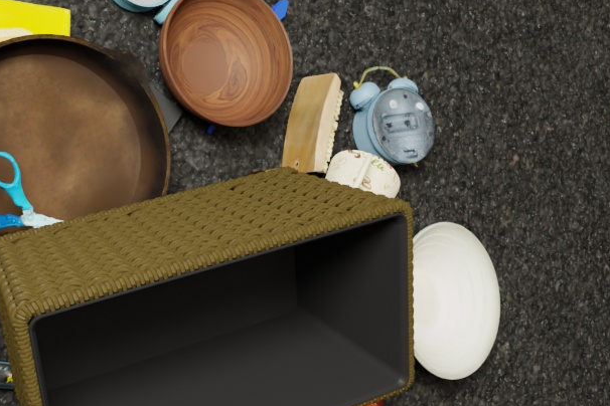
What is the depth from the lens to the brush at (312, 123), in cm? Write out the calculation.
Edge pixels: (322, 74), (302, 172)
Actual size across the view ≈ 11.0 cm
Size in pixels = √((322 − 302)² + (172 − 74)²) = 100 px
Focal length ≈ 920 px
Depth = focal length × actual size / size in pixels = 920 × 11.0 / 100 = 101.2 cm
